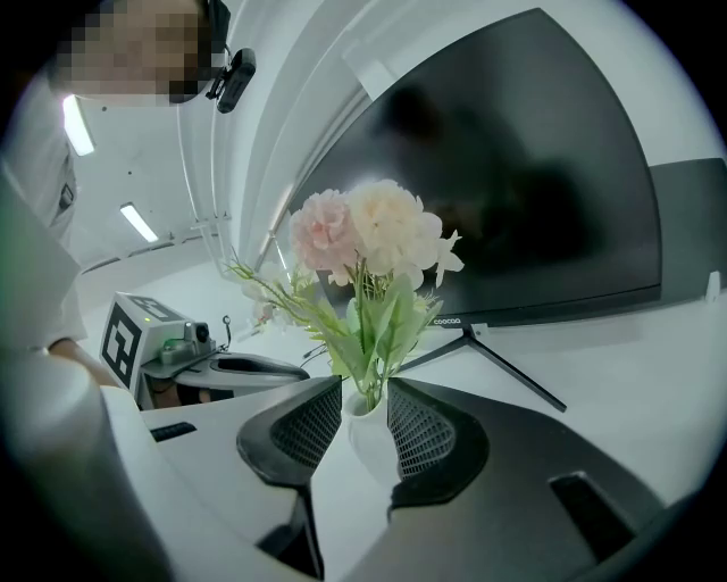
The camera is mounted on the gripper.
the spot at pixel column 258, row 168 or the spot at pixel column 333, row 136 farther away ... the spot at pixel column 258, row 168
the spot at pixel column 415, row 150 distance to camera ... 177 millimetres
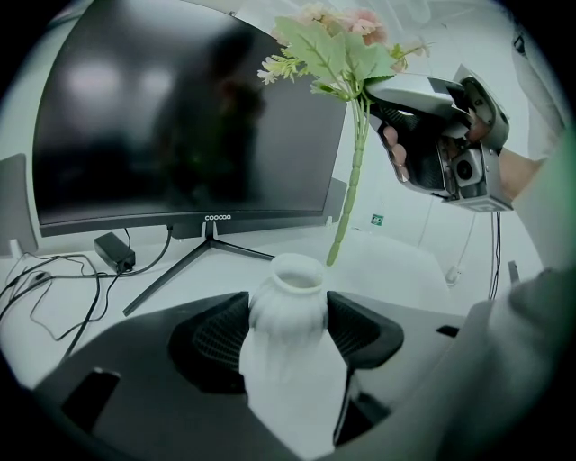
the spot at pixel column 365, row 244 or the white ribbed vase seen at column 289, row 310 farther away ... the spot at pixel column 365, row 244
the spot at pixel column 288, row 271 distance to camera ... 91 millimetres
